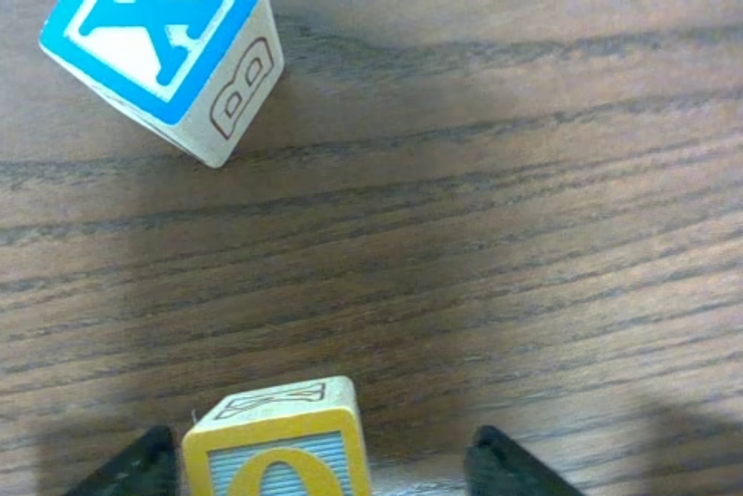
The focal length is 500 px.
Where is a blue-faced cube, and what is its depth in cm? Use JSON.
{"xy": [275, 453], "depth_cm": 8.1}
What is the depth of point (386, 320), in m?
0.111
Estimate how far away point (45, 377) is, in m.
0.115
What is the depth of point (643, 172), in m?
0.109
